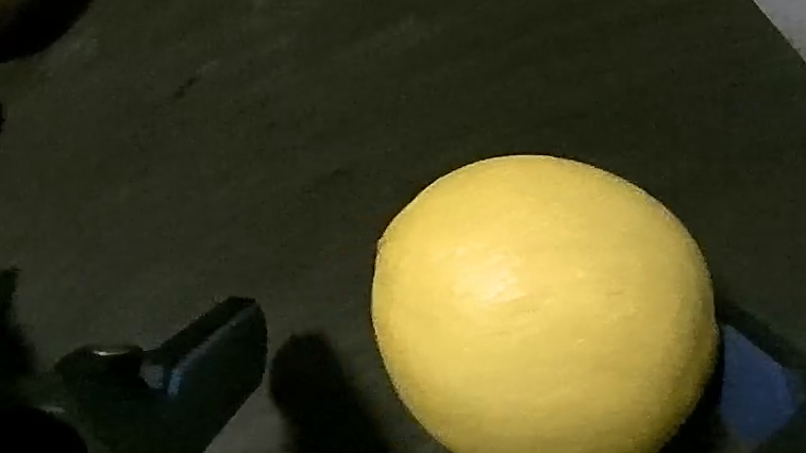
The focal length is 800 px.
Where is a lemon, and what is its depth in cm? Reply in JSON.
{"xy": [544, 334], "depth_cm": 11.2}
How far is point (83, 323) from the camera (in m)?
0.176
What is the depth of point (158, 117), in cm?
22.1
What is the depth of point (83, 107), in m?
0.227
